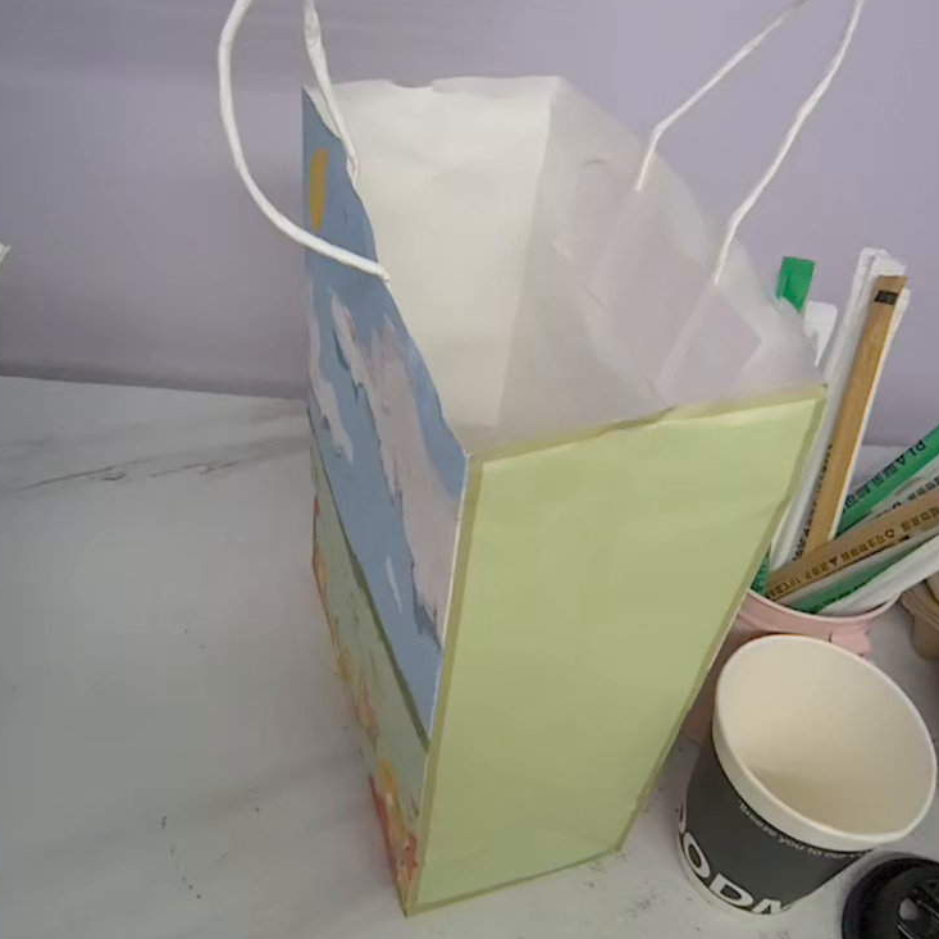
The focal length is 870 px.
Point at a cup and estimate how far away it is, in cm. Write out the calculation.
Location: (816, 774)
Edge pixels: (776, 912), (848, 653)
Size in the image = sqrt((848 - 776)^2 + (912 - 653)^2) = 269 px
Real size: about 11.2 cm
Depth = focal length * real size / size in the image = 870 * 11.2 / 269 = 36.2 cm
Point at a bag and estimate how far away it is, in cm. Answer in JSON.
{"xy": [560, 363], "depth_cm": 40.4}
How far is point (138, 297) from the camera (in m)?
0.625
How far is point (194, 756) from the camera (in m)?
0.444
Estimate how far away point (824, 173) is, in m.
0.547
